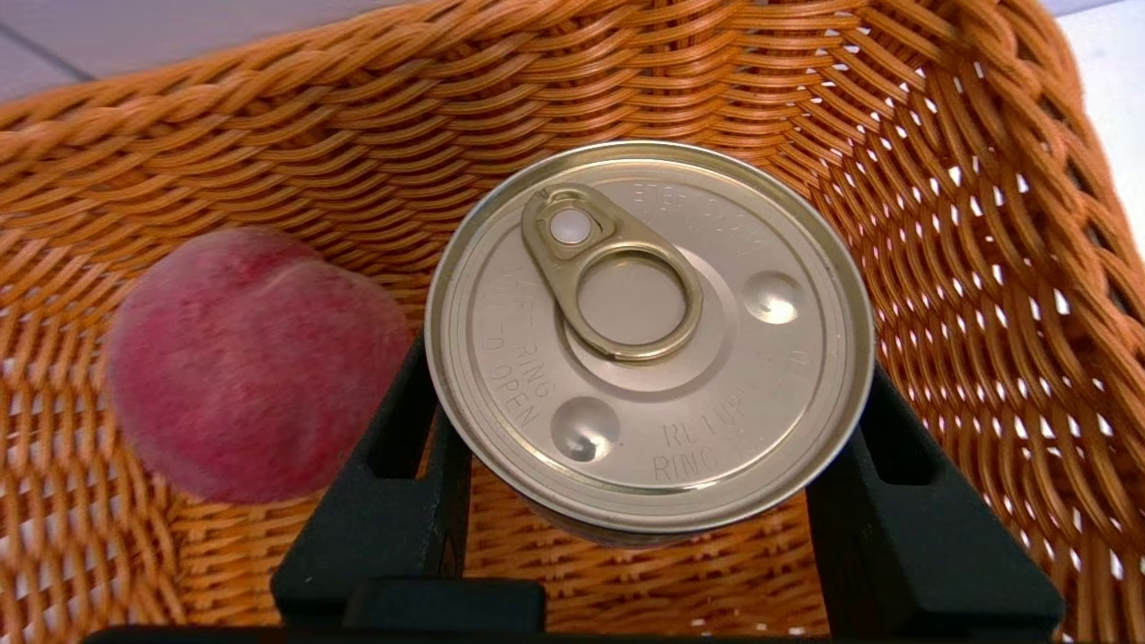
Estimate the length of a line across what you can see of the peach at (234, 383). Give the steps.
True span ≈ 6.7 cm
Endpoints: (177, 487), (308, 249)
Span in the image = sqrt((308 - 177)^2 + (487 - 249)^2) = 272 px
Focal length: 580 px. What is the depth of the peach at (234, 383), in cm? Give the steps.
Depth = focal length * true span / span in the image = 580 * 6.7 / 272 = 14.3 cm
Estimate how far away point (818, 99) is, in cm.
15.7
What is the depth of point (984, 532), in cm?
7.4
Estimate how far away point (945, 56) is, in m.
0.125
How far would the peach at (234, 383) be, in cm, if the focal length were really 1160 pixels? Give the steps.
Depth = focal length * true span / span in the image = 1160 * 6.7 / 272 = 28.6 cm
